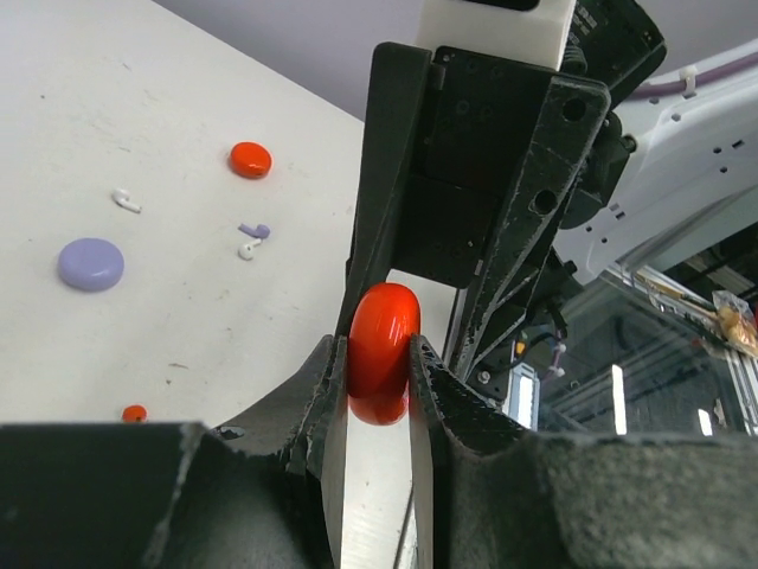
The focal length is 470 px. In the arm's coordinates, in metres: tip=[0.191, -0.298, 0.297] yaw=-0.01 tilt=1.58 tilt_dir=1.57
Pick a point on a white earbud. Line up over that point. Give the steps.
White earbud: at (122, 196)
Where the gripper would land: (379, 345)
Gap right in the picture ≈ -0.178 m
Gap up in the picture ≈ 0.282 m
Picture right, in the arm's axes = (cos(yaw), sin(yaw)) = (cos(-0.01), sin(-0.01)) = (1.000, -0.010)
Picture up, in the arm's axes = (-sin(yaw), cos(yaw)) = (0.010, 1.000)
Move = gap right × picture right + gap up × picture up = -0.178 × (1.000, -0.010) + 0.282 × (0.010, 1.000) = (-0.175, 0.284) m
Goal = tip + move = (0.191, -0.298) + (-0.175, 0.284) = (0.016, -0.014) m
Length of the move = √((-0.175)² + 0.284²) = 0.334 m
Lined up already (within 0.02 m)? 0.334 ≥ 0.02, so no
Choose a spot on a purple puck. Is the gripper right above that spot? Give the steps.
Purple puck: at (90, 263)
Where the gripper would land: (379, 345)
Gap right in the picture ≈ -0.169 m
Gap up in the picture ≈ 0.185 m
Picture right, in the arm's axes = (cos(yaw), sin(yaw)) = (cos(-0.01), sin(-0.01)) = (1.000, -0.010)
Picture up, in the arm's axes = (-sin(yaw), cos(yaw)) = (0.010, 1.000)
Move = gap right × picture right + gap up × picture up = -0.169 × (1.000, -0.010) + 0.185 × (0.010, 1.000) = (-0.167, 0.187) m
Goal = tip + move = (0.191, -0.298) + (-0.167, 0.187) = (0.024, -0.111) m
Length of the move = √((-0.167)² + 0.187²) = 0.251 m
Lined up (within 0.02 m)? 0.251 ≥ 0.02, so no
